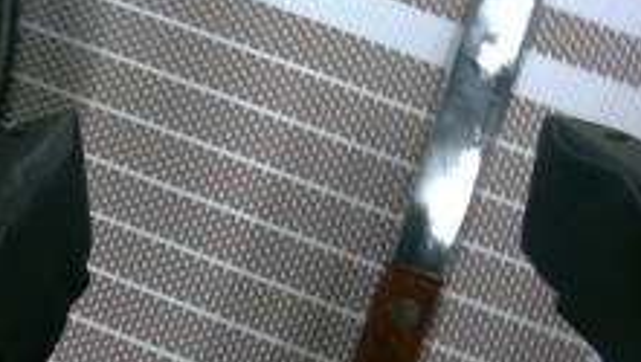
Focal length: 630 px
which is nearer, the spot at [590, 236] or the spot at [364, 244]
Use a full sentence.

Between the spot at [590, 236] and the spot at [364, 244], the one closer to the camera is the spot at [590, 236].

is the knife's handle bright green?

no, the handle is reddish brown.

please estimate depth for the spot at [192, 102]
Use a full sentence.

The distance between the lens and the spot at [192, 102] is 15.2 cm.

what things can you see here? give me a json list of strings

["knife", "striped mat", "gripper fingers"]

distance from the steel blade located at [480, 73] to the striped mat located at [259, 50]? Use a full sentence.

Measured in 3D, the distance from the steel blade located at [480, 73] to the striped mat located at [259, 50] is 5.3 cm.

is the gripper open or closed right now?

it's open, with its two fingers well apart.

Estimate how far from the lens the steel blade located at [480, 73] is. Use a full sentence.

The steel blade located at [480, 73] lies at roughly 15.2 cm from the camera.

